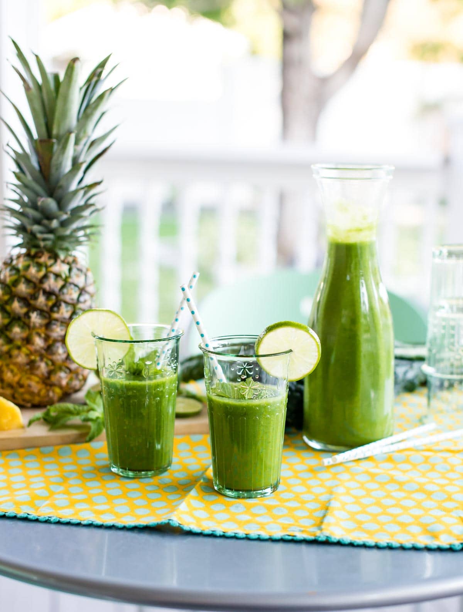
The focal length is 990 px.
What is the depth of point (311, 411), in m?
0.901
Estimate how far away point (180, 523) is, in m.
0.744
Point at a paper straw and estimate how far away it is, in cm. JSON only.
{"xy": [376, 446], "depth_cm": 88.6}
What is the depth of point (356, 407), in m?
0.886
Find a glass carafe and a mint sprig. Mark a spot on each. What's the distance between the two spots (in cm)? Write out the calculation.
Glass carafe: pixel (350, 316), depth ≈ 88.7 cm
Mint sprig: pixel (75, 412), depth ≈ 92.2 cm
Offset in the image plane ≈ 26.7 cm
Depth offset = 92.2 − 88.7 = 3.5 cm
Straight-line distance = √(offset in the image plane² + depth offset²) = √(26.7² + 3.5²) = 26.9 cm
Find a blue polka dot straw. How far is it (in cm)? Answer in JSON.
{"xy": [201, 330], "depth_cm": 83.5}
